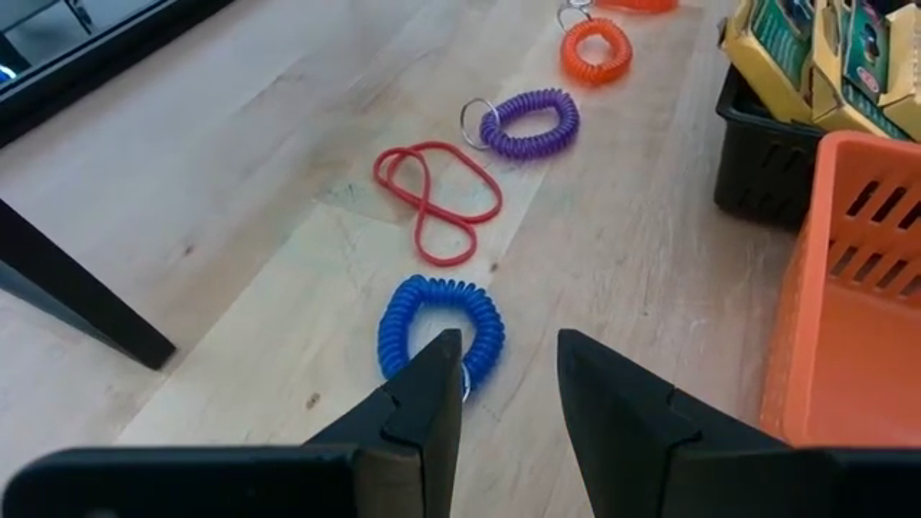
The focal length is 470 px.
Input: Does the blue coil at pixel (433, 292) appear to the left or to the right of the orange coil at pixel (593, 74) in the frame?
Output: Left.
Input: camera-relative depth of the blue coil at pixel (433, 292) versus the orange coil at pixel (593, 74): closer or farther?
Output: Closer.
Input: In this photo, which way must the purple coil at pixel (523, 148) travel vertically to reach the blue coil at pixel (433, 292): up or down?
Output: Down.
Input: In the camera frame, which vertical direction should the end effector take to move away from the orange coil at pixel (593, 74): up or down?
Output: Down.
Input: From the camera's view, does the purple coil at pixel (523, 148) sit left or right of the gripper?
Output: Right.
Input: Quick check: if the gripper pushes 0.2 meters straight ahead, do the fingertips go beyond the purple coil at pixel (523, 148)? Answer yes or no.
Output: Yes.
